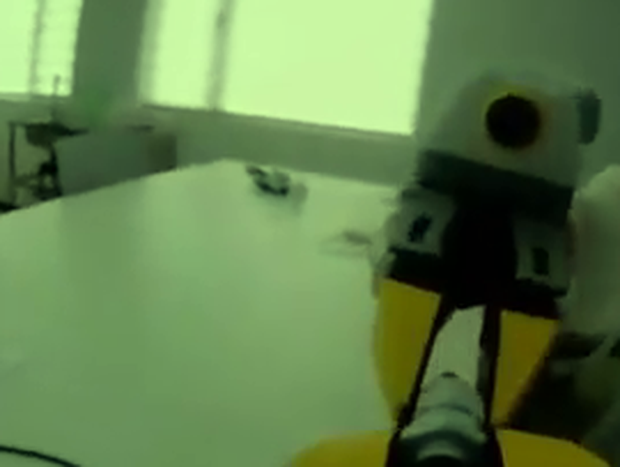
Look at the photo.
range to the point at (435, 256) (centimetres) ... 18.2
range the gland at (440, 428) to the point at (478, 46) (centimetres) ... 243.4
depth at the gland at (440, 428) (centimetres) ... 10.1
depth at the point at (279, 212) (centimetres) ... 142.6
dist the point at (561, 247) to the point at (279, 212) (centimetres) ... 125.4
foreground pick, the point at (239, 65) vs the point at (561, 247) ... point at (561, 247)
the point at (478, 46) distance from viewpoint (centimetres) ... 219.2
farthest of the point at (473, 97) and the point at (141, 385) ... point at (141, 385)
